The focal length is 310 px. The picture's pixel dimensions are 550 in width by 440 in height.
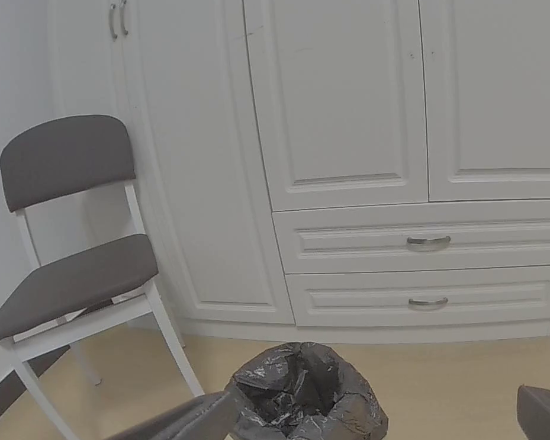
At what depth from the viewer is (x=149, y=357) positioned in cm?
104.0

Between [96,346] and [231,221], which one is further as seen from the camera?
[96,346]

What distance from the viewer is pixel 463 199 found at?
2.018 feet

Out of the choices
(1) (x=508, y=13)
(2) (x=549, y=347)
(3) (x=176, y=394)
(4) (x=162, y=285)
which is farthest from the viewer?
(4) (x=162, y=285)

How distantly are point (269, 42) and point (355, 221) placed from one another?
1.552ft

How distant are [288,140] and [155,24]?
50.1cm

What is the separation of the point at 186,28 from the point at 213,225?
1.734 feet

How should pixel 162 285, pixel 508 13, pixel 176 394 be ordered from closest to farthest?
pixel 508 13 < pixel 176 394 < pixel 162 285

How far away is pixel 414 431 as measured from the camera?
1.759 feet

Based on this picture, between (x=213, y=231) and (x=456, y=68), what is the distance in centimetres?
75.2

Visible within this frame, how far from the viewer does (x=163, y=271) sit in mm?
1047

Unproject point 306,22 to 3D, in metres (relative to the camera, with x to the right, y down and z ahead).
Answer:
(0.047, -0.443, 0.630)

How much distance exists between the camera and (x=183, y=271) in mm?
1010

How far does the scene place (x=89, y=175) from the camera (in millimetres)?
847

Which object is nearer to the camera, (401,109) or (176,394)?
(401,109)

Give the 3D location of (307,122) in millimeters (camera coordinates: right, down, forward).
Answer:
(69, -228, 704)

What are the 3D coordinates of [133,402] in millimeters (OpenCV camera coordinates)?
(-458, 527, 836)

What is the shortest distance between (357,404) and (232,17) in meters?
0.86

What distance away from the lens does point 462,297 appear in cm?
68.8

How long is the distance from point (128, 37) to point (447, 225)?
3.310 ft

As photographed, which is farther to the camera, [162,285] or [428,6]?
[162,285]

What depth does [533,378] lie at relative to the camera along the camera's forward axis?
52.7 cm

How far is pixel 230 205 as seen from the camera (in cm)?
85.5
